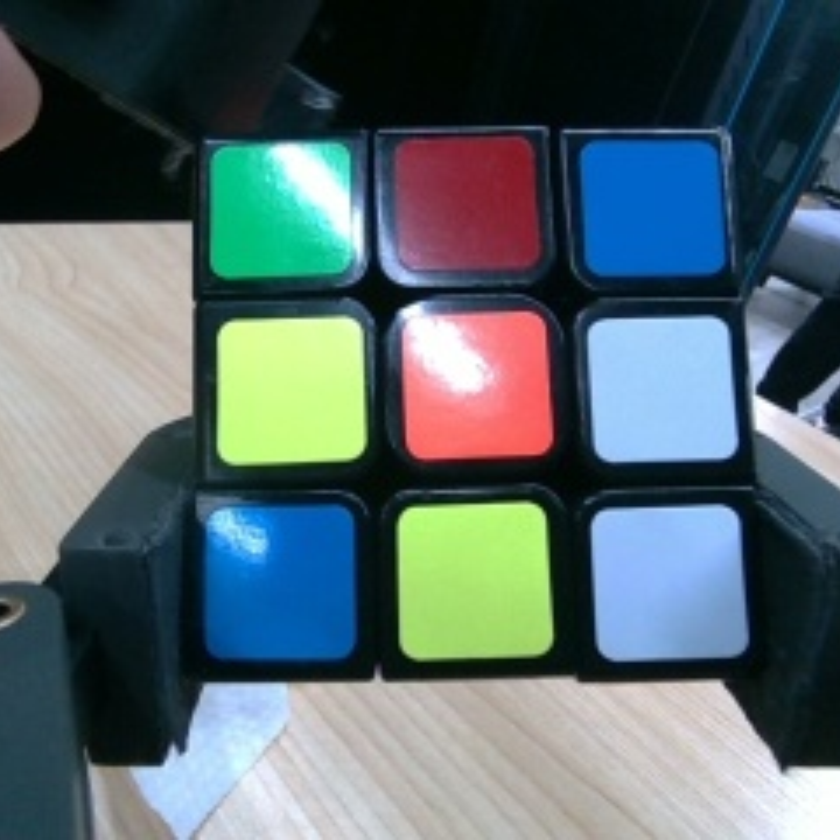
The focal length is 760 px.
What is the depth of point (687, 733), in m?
0.228
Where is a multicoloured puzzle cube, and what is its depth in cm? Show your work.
Pixel: (474, 376)
Opposite edges: (197, 402), (747, 402)
Span in the image = 747 - 197 = 550 px
Physical span ≈ 5.4 cm
Depth = focal length · physical span / span in the image = 760 · 5.4 / 550 = 7.5 cm
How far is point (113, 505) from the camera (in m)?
0.075
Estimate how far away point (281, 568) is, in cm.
7.4
